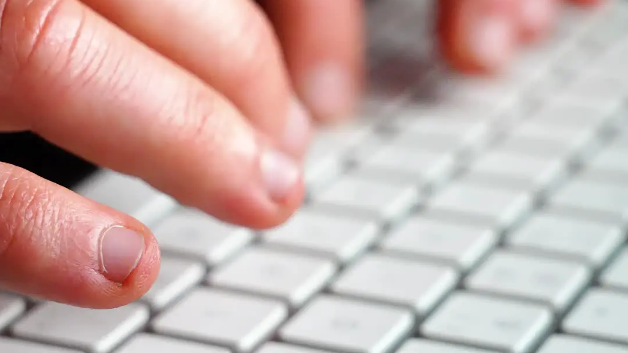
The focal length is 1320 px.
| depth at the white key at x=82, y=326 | 186 mm. |
